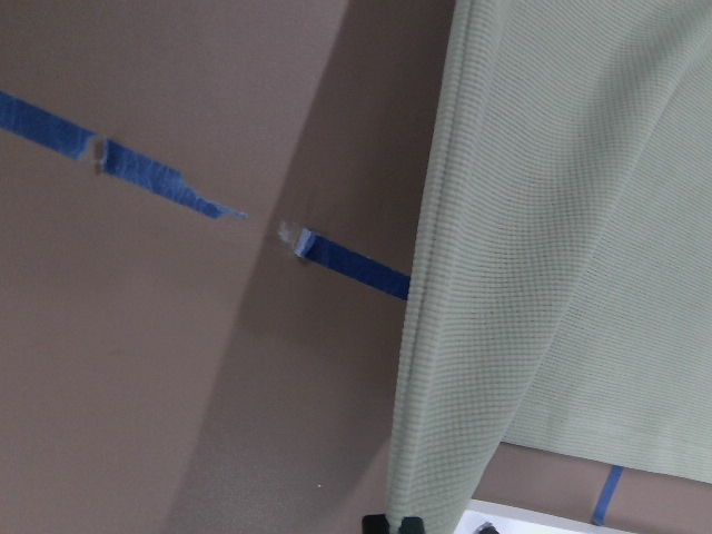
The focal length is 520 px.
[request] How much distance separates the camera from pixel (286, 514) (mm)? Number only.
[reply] 211
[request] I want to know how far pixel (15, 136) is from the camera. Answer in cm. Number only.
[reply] 15.3
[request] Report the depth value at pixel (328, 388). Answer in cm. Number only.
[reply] 20.9
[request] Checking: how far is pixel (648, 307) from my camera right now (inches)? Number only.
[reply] 10.9
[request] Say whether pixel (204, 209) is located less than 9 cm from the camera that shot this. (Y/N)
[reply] N.
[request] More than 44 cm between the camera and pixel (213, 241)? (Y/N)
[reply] N.
